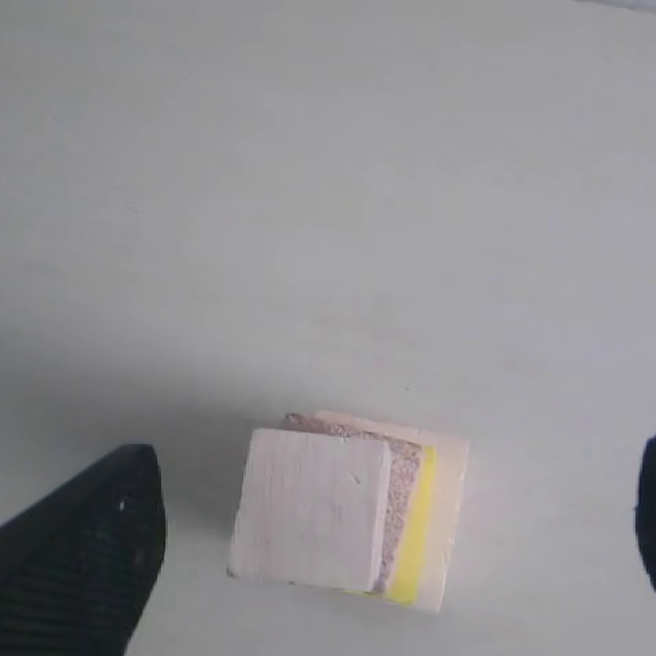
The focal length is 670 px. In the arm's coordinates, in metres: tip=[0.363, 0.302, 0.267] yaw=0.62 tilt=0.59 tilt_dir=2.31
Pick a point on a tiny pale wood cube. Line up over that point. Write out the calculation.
Tiny pale wood cube: pixel (310, 515)
Spot straight below the gripper: (415, 477)
Error right in the image ~ -0.029 m
Error up in the image ~ -0.009 m
Image right, in the arm's axes = (cos(yaw), sin(yaw)) = (cos(0.62), sin(0.62)) = (0.814, 0.581)
Image up, in the arm's axes = (-sin(yaw), cos(yaw)) = (-0.581, 0.814)
Move = error right * image right + error up * image up = -0.029 * (0.814, 0.581) + (-0.009) * (-0.581, 0.814) = (-0.018, -0.024) m
New position = tip + move = (0.363, 0.302) + (-0.018, -0.024) = (0.345, 0.278) m
Distance to move = sqrt((-0.018)**2 + (-0.024)**2) = 0.030 m
Lined up already (within 0.02 m)? 0.030 >= 0.02, so no
